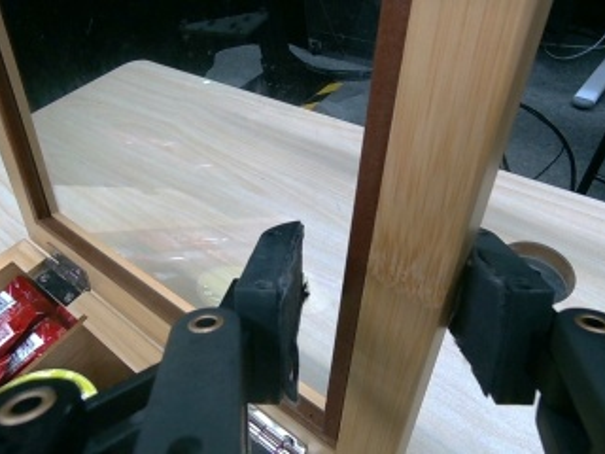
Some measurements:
Looking through the camera, pixel 399,390 is about 92 mm away.
The photo places pixel 602,267 at a depth of 247 mm.
Along the camera's viewing axis, pixel 598,19 is 1559 mm out.
